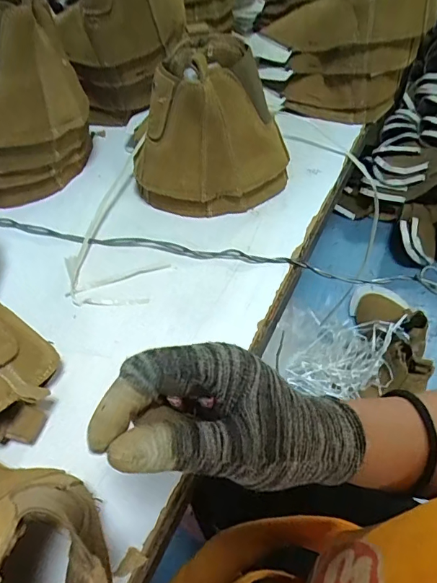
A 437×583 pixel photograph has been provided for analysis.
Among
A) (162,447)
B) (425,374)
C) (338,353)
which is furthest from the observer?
(338,353)

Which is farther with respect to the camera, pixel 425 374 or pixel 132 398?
pixel 425 374

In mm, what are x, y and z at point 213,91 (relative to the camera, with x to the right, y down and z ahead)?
(-4, -191, 432)

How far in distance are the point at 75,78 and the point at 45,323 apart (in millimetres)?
289

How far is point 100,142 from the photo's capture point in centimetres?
62.5

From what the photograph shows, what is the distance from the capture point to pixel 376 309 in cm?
138.4

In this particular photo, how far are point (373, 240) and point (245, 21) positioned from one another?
41.12 inches

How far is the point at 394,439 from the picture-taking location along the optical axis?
10.84 inches

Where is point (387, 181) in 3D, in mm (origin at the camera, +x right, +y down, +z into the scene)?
(607, -395, 1619)

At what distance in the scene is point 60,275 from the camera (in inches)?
18.02

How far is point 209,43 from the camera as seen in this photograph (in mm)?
443

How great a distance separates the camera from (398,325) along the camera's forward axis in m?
1.182

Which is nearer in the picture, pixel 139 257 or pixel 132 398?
pixel 132 398

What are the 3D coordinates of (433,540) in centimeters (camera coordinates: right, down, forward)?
(10.9, 12.6, 22.7)

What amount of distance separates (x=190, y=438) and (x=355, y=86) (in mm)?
573

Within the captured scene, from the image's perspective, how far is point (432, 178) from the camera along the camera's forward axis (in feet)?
5.266

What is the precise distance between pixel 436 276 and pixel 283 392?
1464 mm

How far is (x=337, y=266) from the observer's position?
161.0 cm

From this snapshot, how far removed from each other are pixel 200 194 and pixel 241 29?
529 millimetres

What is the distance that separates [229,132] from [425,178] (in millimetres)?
1386

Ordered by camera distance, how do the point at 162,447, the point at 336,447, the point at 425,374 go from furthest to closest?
the point at 425,374 > the point at 336,447 > the point at 162,447

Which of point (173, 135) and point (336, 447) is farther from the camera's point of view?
point (173, 135)

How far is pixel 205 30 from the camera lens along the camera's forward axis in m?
0.434
